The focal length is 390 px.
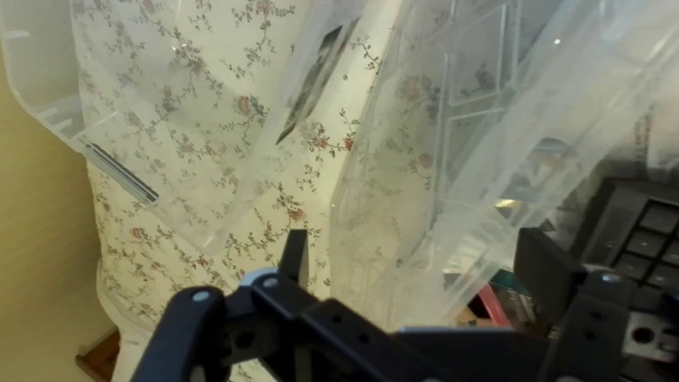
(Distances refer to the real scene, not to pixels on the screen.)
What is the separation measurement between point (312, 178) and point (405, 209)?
18.1 cm

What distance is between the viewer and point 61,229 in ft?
4.423

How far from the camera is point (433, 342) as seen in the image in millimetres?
91

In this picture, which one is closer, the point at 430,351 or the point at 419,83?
the point at 430,351

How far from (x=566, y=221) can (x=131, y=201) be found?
0.997 m

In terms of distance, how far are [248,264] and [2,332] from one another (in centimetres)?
111.2

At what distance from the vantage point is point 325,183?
2.347ft

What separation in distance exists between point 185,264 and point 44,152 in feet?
1.797

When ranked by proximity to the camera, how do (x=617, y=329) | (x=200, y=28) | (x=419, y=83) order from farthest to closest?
(x=200, y=28) > (x=419, y=83) > (x=617, y=329)

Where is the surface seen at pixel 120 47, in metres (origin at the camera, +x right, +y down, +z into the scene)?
(-0.447, -0.295, 0.784)

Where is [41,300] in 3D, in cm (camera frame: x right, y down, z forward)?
(-111.3, 39.4, 144.0)

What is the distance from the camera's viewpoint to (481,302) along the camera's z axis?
0.382 meters

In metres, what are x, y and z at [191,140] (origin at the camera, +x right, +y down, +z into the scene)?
(-0.324, -0.114, 0.835)

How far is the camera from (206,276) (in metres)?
1.040

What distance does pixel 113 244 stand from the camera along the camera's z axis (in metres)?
1.144

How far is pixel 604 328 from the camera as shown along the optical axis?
8.7 centimetres

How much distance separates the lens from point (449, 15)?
19.47 inches

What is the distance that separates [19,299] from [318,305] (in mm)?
1715

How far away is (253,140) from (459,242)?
1.797 ft

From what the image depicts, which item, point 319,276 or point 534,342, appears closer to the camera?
point 534,342

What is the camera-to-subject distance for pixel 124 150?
914 mm

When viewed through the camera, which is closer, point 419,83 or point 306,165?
point 419,83

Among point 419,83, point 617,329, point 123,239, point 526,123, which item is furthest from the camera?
point 123,239
